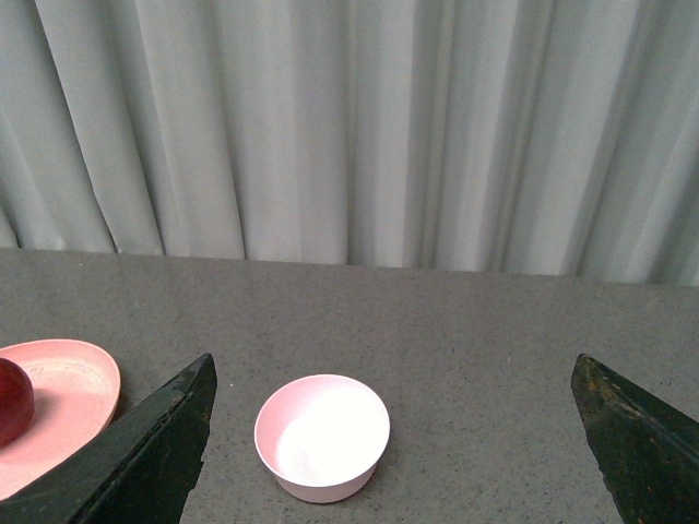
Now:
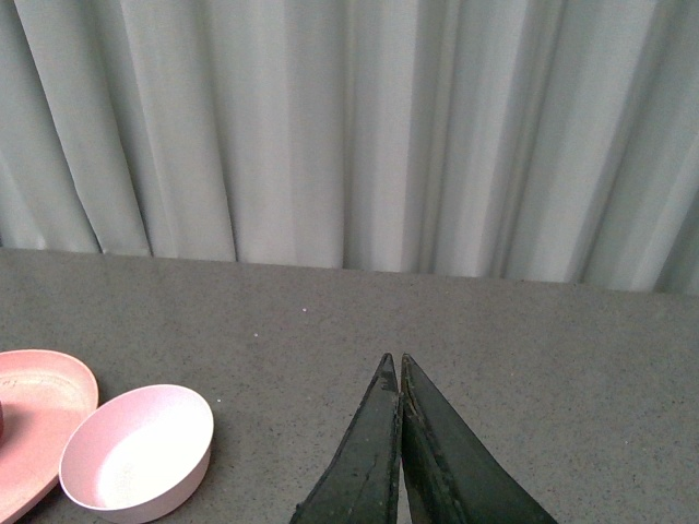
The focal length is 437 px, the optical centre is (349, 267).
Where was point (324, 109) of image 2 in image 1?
[328, 112]
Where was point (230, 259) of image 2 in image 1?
[240, 257]
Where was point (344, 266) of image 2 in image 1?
[348, 263]
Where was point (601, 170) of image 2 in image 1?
[592, 167]
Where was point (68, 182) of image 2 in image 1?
[86, 185]
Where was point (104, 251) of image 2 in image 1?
[119, 251]
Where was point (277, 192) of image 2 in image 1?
[284, 192]
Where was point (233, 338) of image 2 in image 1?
[243, 329]
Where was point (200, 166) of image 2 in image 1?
[211, 168]
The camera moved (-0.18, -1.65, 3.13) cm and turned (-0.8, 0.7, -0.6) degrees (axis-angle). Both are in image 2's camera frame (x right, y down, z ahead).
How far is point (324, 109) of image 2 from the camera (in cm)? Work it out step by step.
Same point in image 1: (328, 112)
Lens distortion: small
With the camera's turn undone = (328, 112) rotated by (0.8, -0.7, 0.6) degrees = (324, 105)
Parallax in y = 105 − 109 = -4 px, too small to triangulate
Estimated depth ≈ 57.1 cm
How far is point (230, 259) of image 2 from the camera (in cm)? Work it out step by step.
Same point in image 1: (240, 257)
Lens distortion: small
With the camera's turn undone = (240, 257) rotated by (0.8, -0.7, 0.6) degrees = (234, 250)
Parallax in y = 250 − 259 = -9 px, too small to triangulate
Estimated depth ≈ 71.5 cm
